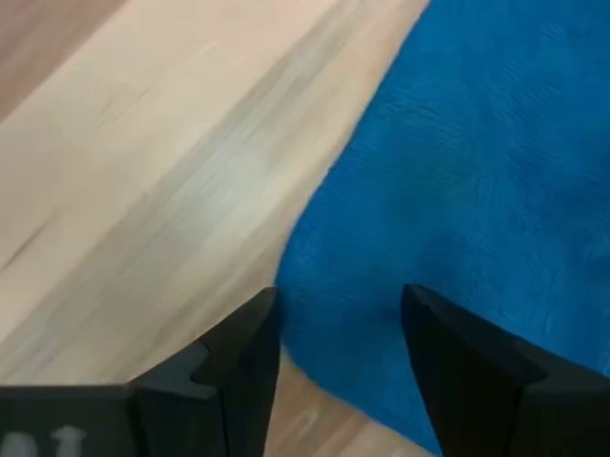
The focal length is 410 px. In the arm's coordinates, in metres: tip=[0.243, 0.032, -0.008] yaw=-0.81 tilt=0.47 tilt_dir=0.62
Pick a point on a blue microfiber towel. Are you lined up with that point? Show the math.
Blue microfiber towel: pixel (510, 196)
Spot straight below the gripper: (334, 303)
Error right in the image ≈ 0.053 m
Error up in the image ≈ 0.031 m
Image right, in the arm's axes = (cos(yaw), sin(yaw)) = (cos(-0.81), sin(-0.81)) = (0.689, -0.724)
Image up, in the arm's axes = (-sin(yaw), cos(yaw)) = (0.724, 0.689)
Move = error right × image right + error up × image up = 0.053 × (0.689, -0.724) + 0.031 × (0.724, 0.689) = (0.059, -0.017) m
New position = tip + move = (0.243, 0.032) + (0.059, -0.017) = (0.302, 0.015) m
Length of the move = √(0.059² + (-0.017)²) = 0.061 m
Lined up (within 0.02 m)? 0.061 ≥ 0.02, so no
